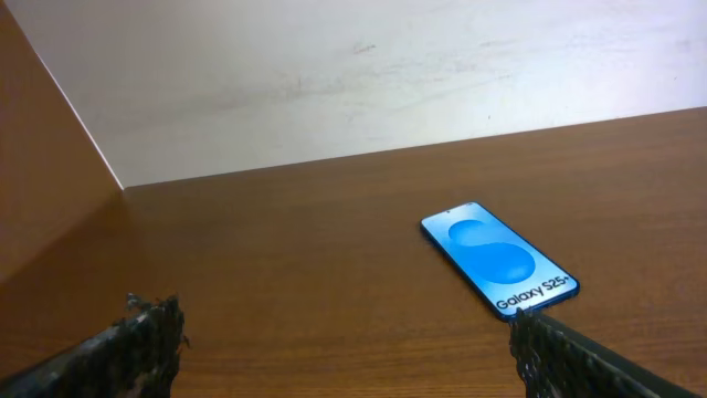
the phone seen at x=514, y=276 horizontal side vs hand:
Right
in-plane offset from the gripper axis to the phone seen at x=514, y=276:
5.6 in right; 5.0 in down
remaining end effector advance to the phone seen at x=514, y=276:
7.2 in
